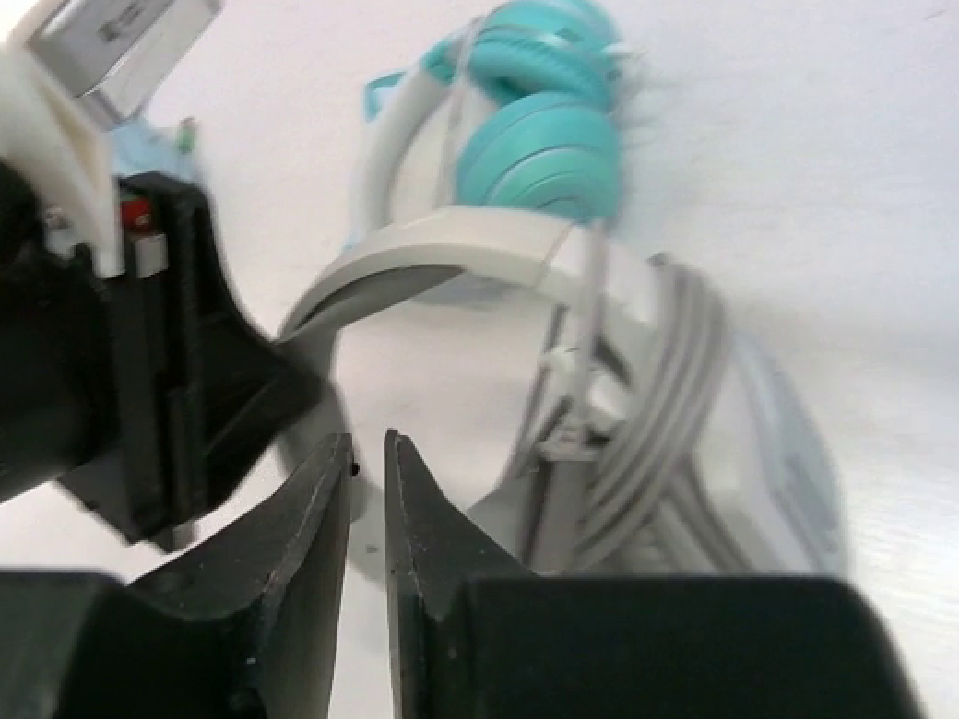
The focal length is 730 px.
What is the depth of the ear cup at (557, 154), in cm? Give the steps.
Physical span: about 7.4 cm
Edge pixels: (469, 141), (619, 164)
Span in pixels = sqrt((619 - 469)^2 + (164 - 141)^2) = 152 px
Distance from the camera = focal length * physical span / span in pixels = 730 * 7.4 / 152 = 35.5 cm
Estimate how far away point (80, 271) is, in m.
0.16
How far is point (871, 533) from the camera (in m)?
0.28
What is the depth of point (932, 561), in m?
0.27
